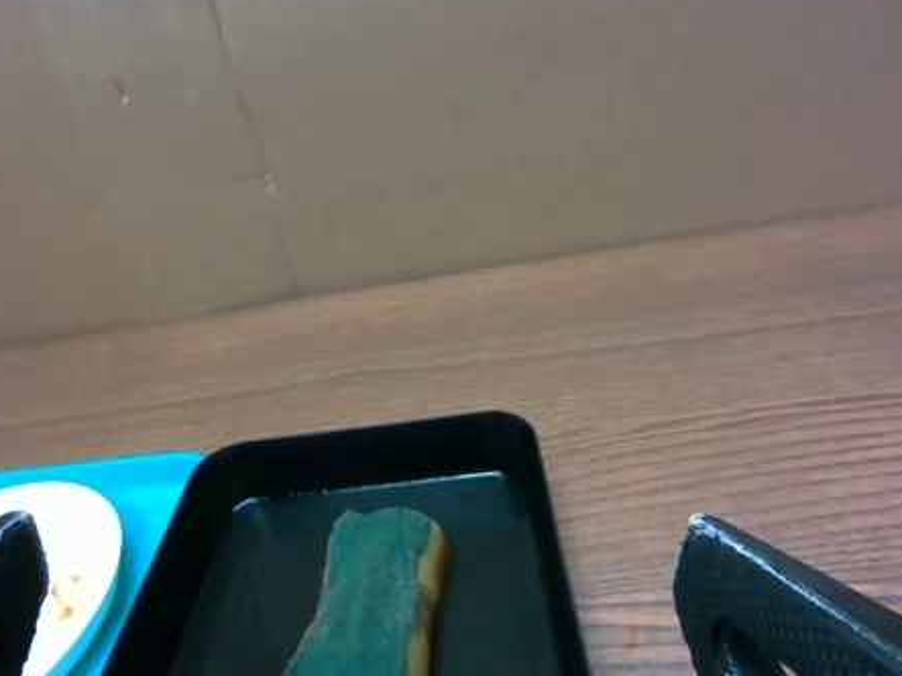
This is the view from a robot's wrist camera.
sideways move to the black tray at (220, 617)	6.6cm to the left
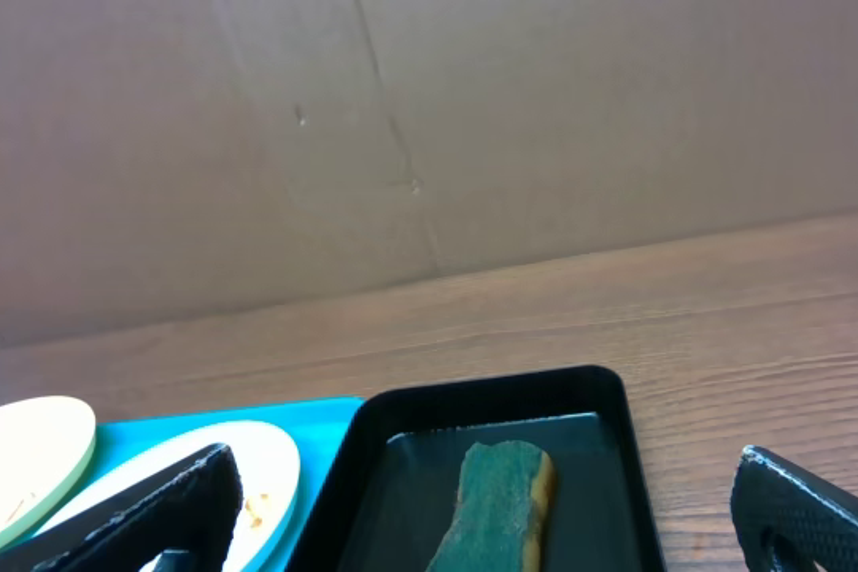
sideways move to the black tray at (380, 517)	6.5cm to the left
